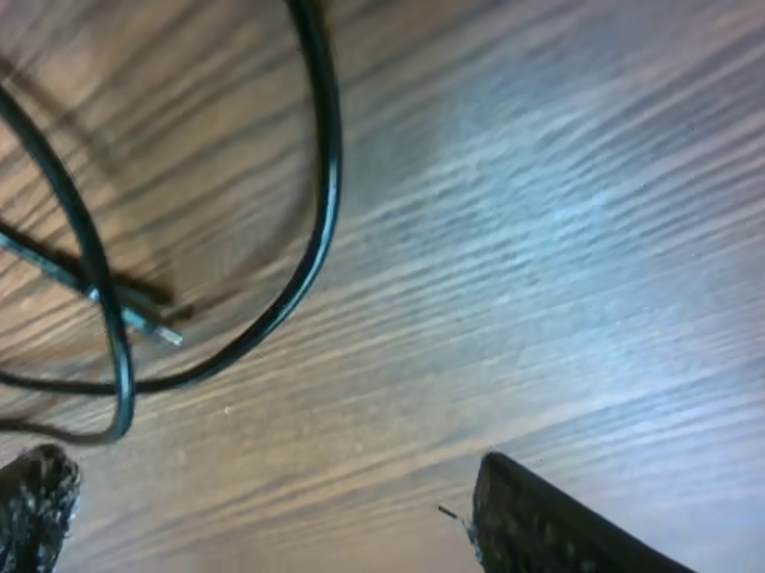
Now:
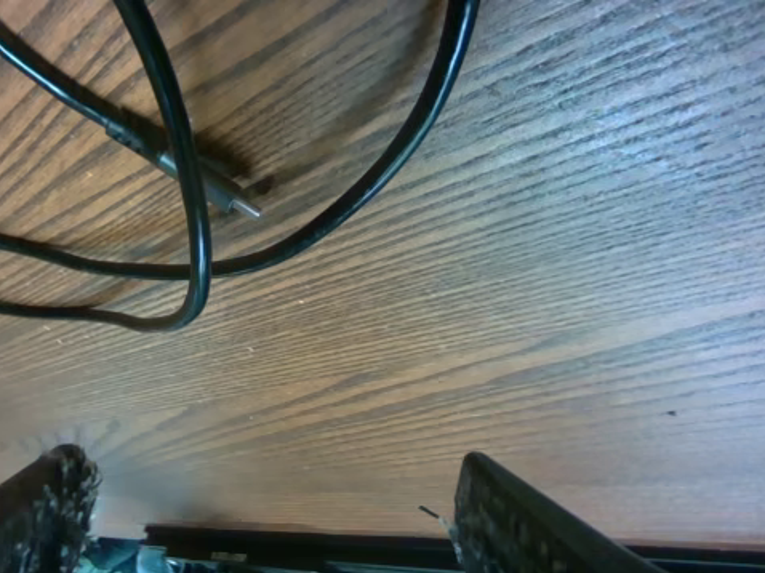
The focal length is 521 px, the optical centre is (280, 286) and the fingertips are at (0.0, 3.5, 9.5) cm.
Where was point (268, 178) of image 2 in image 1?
[188, 307]
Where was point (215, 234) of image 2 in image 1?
[139, 356]
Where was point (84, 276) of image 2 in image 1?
[16, 391]
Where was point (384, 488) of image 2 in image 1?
out of view
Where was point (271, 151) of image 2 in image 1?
[190, 285]
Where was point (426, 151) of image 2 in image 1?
[322, 285]
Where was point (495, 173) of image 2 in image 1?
[382, 301]
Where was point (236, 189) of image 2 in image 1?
[156, 318]
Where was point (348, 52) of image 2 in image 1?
[248, 211]
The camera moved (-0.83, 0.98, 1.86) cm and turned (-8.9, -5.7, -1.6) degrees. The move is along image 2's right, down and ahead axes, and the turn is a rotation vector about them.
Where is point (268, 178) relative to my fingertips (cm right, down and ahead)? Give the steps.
Same point in image 1: (188, 307)
Lens distortion: small
Without the rotation = (188, 307) rotated by (8.9, 5.7, 1.6) degrees = (241, 224)
Parallax in y = 224 − 178 = 46 px
Pixels from centre = 224 − 286 = -62 px
Depth = (focal length × move down − pixels from centre × move ahead) / parallax = (521 × 0.98 − (-62) × 1.86) / 46 = (510.58 − (-115.32)) / 46 = 625.9 / 46 = 13.6 cm
Right of the camera = (x − centre x) × depth / focal length = (268 − 280) × 13.6 / 521 = -0.3 cm
Down from the camera = (y − centre y) × depth / focal length = (178 − 286) × 13.6 / 521 = -2.8 cm
Offset = (right, down, depth) − fingertips = (-0.3, -2.8, 13.6) − (0.0, 3.5, 9.5) = (-0.3, -6.3, 4.1) cm
If I closed now, would that point be between the fingertips? no
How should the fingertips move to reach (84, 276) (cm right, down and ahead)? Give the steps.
Same point in image 1: (16, 391)
Lens distortion: small
Without the rotation = (16, 391) rotated by (8.9, 5.7, 1.6) degrees = (81, 300)
Parallax in y = 300 − 276 = 24 px
Pixels from centre = 300 − 286 = 14 px
Depth = (focal length × move down − pixels from centre × move ahead) / parallax = (521 × 0.98 − 14 × 1.86) / 24 = (510.58 − 26.04) / 24 = 484.54 / 24 = 20.2 cm
Right of the camera = (x − centre x) × depth / focal length = (84 − 280) × 20.2 / 521 = -7.6 cm
Down from the camera = (y − centre y) × depth / focal length = (276 − 286) × 20.2 / 521 = -0.4 cm
Offset = (right, down, depth) − fingertips = (-7.6, -0.4, 20.2) − (0.0, 3.5, 9.5) = (-7.6, -3.9, 10.7) cm
If I closed now, would that point be between the fingertips? no
